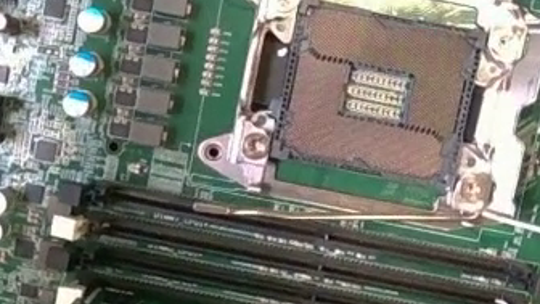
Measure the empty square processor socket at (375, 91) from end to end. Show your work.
Real span ≈ 5.8 cm
Edges: (289, 76), (469, 108)
Span in the image = sqrt((469 - 289)^2 + (108 - 76)^2) = 183 px
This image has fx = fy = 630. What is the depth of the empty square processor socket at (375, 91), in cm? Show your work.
Depth = focal length * real span / span in the image = 630 * 5.8 / 183 = 20.0 cm
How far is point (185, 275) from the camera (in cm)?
20.7
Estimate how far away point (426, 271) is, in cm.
20.6
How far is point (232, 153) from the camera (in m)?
0.20
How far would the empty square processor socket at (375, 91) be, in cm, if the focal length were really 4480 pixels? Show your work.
Depth = focal length * real span / span in the image = 4480 * 5.8 / 183 = 142.0 cm
